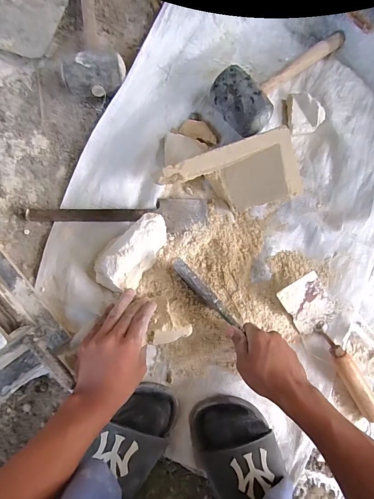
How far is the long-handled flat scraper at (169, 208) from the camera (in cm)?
52.3
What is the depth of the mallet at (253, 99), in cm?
55.3
